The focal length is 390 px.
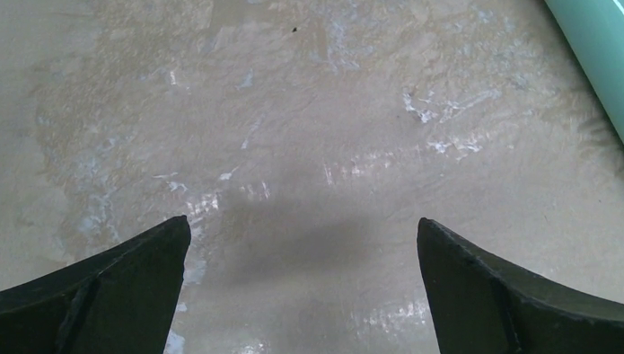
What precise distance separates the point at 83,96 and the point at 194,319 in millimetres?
129

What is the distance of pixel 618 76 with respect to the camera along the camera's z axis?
18.3 cm

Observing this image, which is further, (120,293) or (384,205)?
(384,205)

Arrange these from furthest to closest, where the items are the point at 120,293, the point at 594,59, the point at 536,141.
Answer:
the point at 536,141, the point at 594,59, the point at 120,293

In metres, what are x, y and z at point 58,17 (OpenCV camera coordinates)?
(-0.132, -0.083, 0.201)

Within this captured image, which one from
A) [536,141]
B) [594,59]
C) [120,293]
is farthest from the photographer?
[536,141]

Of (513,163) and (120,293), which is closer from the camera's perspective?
(120,293)

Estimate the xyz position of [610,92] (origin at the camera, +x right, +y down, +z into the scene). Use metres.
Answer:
(0.153, -0.043, 0.189)

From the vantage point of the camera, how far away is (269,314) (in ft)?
0.667

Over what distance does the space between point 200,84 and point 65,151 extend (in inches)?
3.02

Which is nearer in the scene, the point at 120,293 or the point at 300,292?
the point at 120,293

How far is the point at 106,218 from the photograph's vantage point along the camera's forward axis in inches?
7.92

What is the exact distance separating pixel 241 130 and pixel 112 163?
0.068 m

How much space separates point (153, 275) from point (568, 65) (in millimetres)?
232

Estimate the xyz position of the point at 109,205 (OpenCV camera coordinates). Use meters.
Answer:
(-0.104, 0.014, 0.201)

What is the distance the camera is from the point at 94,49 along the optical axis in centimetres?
20.1

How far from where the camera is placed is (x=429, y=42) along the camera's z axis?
8.13 inches

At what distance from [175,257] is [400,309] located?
0.409 ft

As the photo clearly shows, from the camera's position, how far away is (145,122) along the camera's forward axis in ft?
0.663

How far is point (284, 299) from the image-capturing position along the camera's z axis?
8.01 inches

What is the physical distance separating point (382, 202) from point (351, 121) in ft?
0.152

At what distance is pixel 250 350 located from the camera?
0.666 ft

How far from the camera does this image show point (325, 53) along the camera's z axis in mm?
205
